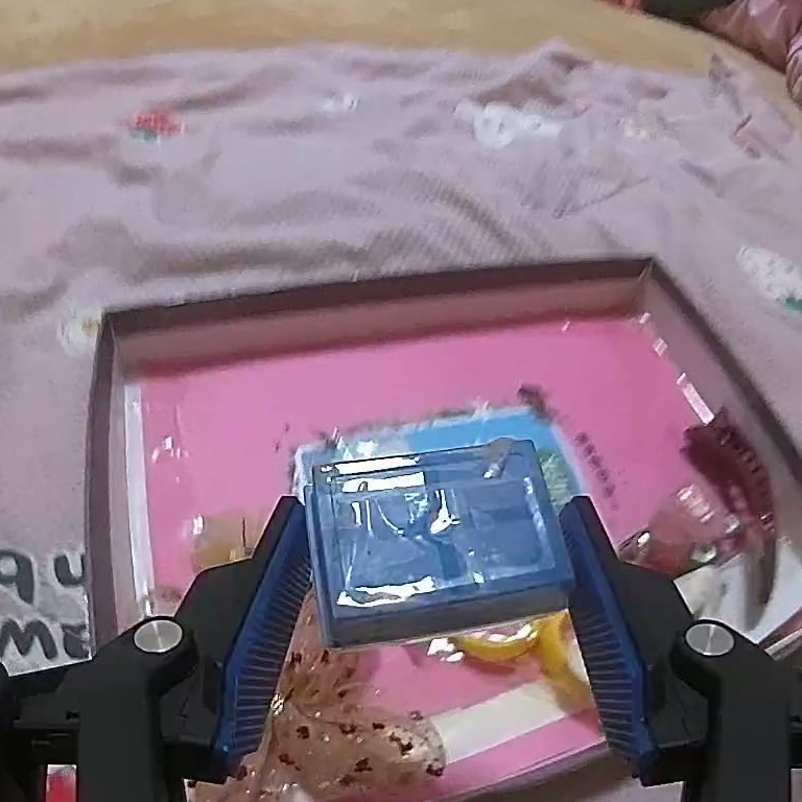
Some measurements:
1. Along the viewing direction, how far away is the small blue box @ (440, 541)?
10.0cm
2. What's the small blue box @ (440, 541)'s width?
4.1cm
